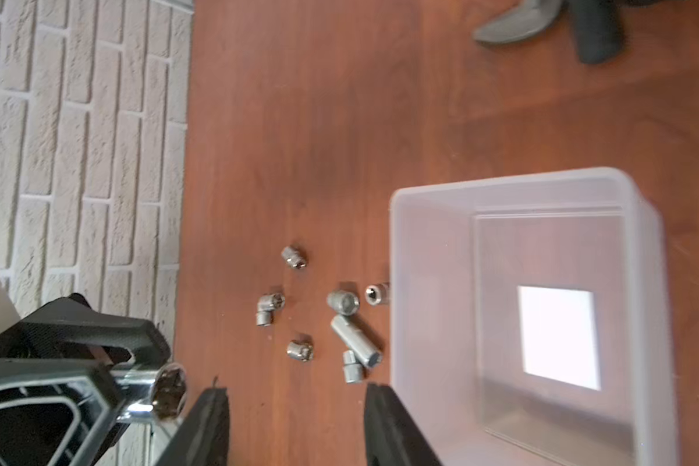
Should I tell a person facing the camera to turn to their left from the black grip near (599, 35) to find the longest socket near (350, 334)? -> no
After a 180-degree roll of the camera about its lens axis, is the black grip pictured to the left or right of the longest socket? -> left
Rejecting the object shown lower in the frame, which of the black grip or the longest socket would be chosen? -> the black grip
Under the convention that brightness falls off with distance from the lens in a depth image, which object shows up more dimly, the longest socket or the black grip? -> the longest socket
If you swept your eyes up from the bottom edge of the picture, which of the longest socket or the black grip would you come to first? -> the longest socket
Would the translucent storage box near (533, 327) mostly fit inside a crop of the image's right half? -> yes
